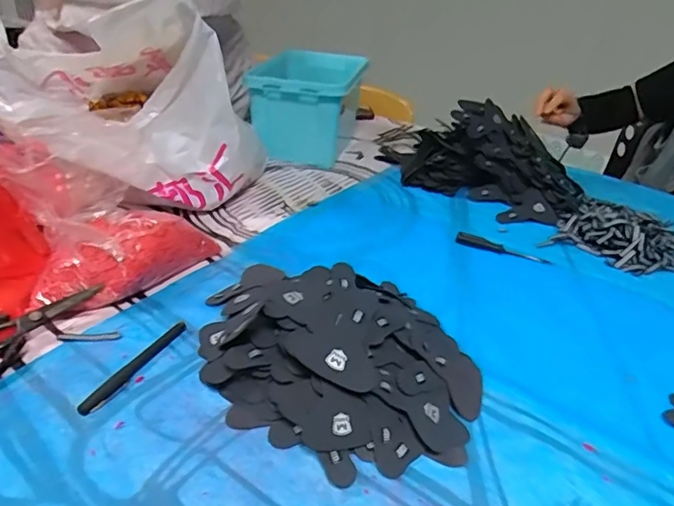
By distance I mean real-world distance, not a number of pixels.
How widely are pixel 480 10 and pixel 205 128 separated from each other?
1.419m

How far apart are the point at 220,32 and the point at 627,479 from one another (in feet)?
3.348

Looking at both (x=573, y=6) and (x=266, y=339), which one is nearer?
(x=266, y=339)

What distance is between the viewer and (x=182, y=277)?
71.8 cm

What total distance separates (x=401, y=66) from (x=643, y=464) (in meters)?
1.646

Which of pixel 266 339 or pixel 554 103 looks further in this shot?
pixel 554 103

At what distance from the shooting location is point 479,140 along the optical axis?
3.076ft

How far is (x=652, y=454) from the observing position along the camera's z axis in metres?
0.491

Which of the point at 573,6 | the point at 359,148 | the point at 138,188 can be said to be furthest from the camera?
the point at 573,6

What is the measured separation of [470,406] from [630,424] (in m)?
0.156

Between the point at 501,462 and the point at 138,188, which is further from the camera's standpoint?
the point at 138,188

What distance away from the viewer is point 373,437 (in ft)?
1.568

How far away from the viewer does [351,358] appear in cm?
48.8

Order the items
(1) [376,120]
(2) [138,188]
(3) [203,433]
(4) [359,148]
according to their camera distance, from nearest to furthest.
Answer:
(3) [203,433]
(2) [138,188]
(4) [359,148]
(1) [376,120]

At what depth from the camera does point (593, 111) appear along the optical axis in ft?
3.987

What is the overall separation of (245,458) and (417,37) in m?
1.668

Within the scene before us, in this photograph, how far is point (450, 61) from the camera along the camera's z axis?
1.981 m

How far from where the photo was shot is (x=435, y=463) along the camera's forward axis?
47.0cm

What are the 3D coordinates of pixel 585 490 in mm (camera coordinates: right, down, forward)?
(211, 201, 451)

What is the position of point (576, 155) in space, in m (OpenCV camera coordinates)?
(0.991, -0.402, 2.198)

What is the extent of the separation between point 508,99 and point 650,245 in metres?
1.515

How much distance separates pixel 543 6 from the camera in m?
2.001

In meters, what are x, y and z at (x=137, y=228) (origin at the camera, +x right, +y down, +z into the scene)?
(-0.256, -0.031, 0.684)
